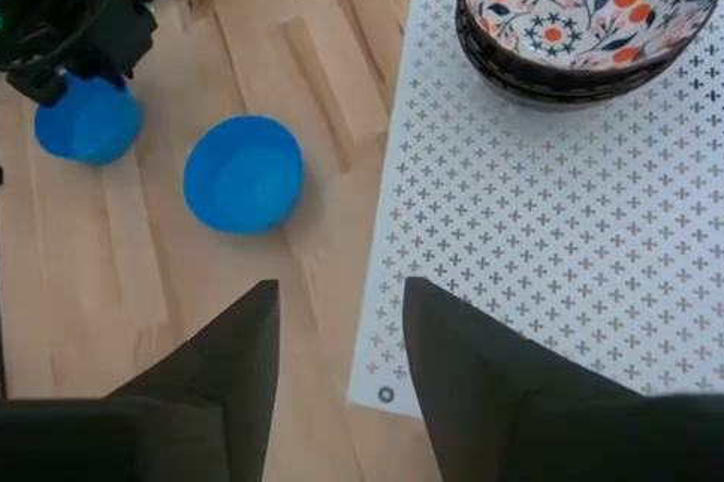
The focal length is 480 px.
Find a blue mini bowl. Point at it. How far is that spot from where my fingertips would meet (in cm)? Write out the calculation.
Where the fingertips would meet: pixel (345, 298), depth ≈ 10.9 cm
Blue mini bowl: pixel (86, 129), depth ≈ 57.1 cm
Ahead = object depth - fingertip depth = 57.1 - 10.9 = 46.2 cm
Right of the fingertips ≈ -26.4 cm
Down from the fingertips ≈ -12.1 cm
Straight-line distance = √(ahead² + right² + down²) = √(46.2² + (-26.4)² + (-12.1)²) = 54.6 cm
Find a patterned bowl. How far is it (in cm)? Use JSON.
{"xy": [594, 9], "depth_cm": 28.1}
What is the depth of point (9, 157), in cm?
59.8
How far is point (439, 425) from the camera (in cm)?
8.5
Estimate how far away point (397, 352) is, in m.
0.287
